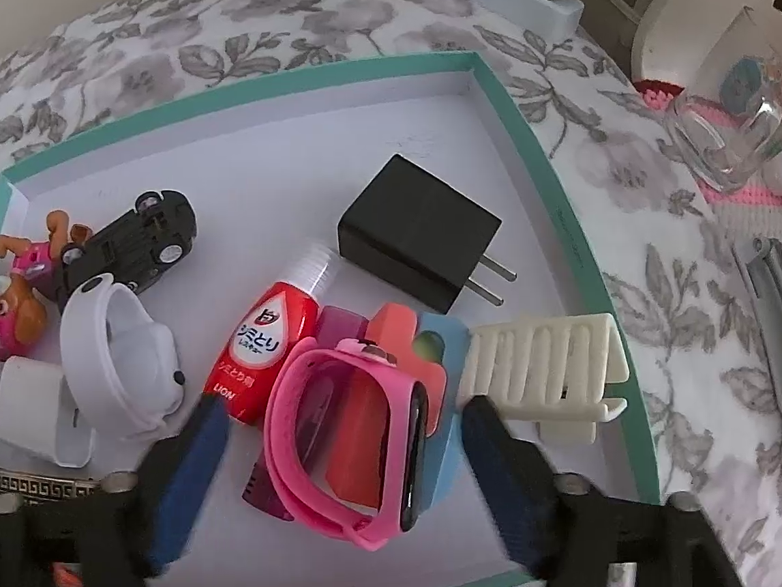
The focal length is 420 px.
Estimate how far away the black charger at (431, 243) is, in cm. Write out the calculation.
Actual span ~ 4.4 cm
Opposite edges: (403, 291), (461, 194)
Span in pixels = sqrt((461 - 403)**2 + (291 - 194)**2) = 113 px
Depth = focal length * actual span / span in pixels = 420 * 4.4 / 113 = 16.4 cm
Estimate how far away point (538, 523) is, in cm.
6.5
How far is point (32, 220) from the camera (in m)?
0.206
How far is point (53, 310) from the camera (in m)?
0.175
